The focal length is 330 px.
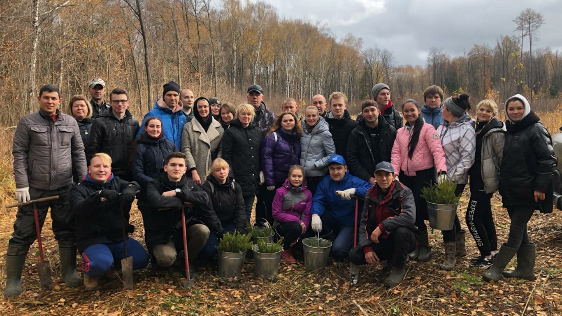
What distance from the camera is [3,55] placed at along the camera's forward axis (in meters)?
10.5

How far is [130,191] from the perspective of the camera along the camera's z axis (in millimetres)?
3475

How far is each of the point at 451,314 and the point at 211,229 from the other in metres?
2.78

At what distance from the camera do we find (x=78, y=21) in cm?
1506

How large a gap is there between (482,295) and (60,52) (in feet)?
55.5

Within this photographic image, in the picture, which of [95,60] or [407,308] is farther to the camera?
[95,60]

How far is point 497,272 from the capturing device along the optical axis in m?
3.75

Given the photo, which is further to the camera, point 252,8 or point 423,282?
point 252,8

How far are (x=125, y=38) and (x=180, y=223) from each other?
1744 cm

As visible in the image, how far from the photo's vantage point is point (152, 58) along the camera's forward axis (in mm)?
20734

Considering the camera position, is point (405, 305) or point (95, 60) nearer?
point (405, 305)

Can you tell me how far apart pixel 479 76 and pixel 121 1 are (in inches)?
2109

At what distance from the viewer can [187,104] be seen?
526 cm

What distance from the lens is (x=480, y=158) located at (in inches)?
156

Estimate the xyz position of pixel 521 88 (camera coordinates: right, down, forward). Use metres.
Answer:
(29.89, -8.66, 41.03)

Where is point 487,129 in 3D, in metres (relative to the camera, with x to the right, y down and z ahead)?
(2.46, -0.34, 3.94)

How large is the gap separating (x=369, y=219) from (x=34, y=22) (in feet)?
37.7

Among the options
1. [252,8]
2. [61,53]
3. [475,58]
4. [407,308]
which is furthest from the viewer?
[475,58]

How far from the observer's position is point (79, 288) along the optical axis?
3.70 meters

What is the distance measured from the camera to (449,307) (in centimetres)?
333

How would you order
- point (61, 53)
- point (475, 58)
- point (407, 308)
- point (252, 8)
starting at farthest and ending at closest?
1. point (475, 58)
2. point (252, 8)
3. point (61, 53)
4. point (407, 308)

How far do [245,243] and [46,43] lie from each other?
1492 cm

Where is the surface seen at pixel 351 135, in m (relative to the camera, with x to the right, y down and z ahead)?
(0.98, -0.32, 4.60)
